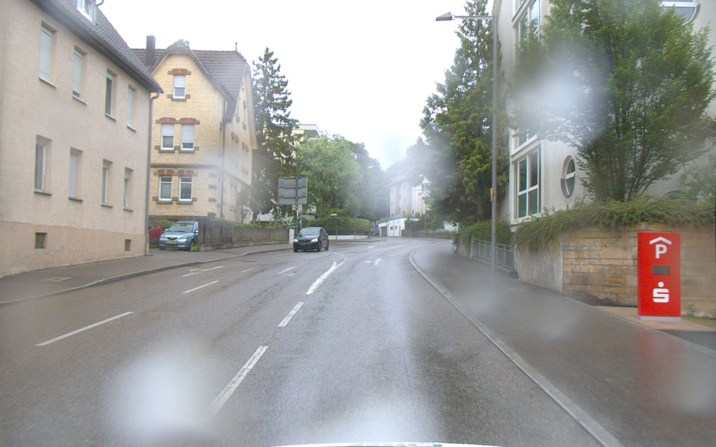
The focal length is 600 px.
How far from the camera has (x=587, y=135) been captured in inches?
587

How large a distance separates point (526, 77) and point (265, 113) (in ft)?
142

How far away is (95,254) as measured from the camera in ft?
65.9

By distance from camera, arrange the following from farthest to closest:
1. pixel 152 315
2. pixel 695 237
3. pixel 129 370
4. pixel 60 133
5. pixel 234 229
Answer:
pixel 234 229, pixel 60 133, pixel 695 237, pixel 152 315, pixel 129 370

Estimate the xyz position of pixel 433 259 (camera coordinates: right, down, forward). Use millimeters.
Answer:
(3099, 1677, 26605)

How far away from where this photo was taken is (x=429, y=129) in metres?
27.9

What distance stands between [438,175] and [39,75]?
15.8 m

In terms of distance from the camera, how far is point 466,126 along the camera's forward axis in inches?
1040

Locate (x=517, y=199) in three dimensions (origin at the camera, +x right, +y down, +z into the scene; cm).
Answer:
(627, -77, 2450)

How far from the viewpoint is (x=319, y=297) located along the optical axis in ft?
42.7

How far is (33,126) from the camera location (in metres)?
16.2

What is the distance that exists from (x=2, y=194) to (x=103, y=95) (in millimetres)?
6604

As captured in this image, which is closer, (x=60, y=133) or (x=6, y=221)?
(x=6, y=221)

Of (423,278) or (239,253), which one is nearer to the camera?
(423,278)

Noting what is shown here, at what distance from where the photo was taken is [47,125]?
16944mm

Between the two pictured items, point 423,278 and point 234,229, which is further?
point 234,229

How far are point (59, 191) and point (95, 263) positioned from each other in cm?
325

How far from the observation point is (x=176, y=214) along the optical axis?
37.0 m

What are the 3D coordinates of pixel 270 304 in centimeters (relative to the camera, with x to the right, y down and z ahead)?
(-183, 158, 1174)

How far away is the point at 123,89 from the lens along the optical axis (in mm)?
22145

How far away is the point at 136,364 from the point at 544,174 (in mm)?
16694

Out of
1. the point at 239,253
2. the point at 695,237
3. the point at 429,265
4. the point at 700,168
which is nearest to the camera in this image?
the point at 695,237

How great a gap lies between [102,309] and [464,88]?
2182cm
